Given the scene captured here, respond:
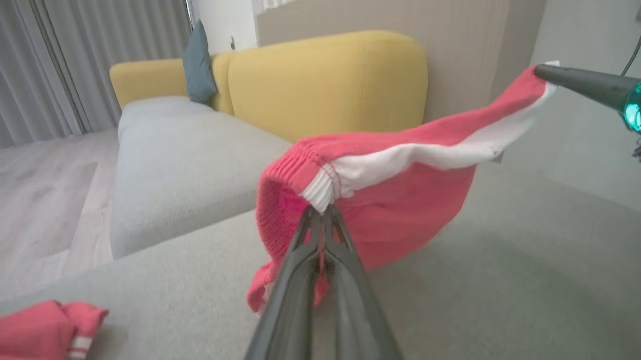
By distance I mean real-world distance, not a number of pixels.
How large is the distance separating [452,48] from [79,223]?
163.8 cm

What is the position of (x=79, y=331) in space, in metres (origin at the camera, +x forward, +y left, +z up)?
(0.205, 0.215, -0.125)

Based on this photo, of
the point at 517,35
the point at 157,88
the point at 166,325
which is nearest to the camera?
the point at 166,325

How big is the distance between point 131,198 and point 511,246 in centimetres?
72.5

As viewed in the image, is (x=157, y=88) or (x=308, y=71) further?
(x=157, y=88)

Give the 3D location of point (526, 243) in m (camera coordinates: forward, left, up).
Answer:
(0.332, -0.288, -0.073)

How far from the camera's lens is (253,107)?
1.210 meters

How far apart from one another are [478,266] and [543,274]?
79 millimetres

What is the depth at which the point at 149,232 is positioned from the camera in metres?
0.488

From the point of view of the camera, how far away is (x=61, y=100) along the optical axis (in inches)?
96.25

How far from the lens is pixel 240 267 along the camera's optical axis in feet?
1.008

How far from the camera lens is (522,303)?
0.834 ft

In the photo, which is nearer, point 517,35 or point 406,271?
point 406,271

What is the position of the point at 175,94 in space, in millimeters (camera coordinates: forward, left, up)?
(2308, 1392, 931)

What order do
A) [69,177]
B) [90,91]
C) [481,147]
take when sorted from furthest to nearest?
[90,91] → [69,177] → [481,147]

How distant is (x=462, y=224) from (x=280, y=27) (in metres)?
1.507

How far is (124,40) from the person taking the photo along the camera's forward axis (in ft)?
8.605

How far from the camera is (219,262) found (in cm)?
31.9

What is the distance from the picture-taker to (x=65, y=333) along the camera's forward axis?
19.2cm

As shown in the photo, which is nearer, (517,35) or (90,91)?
(517,35)

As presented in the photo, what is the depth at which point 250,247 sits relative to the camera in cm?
34.1

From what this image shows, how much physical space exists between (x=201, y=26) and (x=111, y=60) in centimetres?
192.1

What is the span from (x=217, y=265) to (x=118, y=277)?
13.0 cm
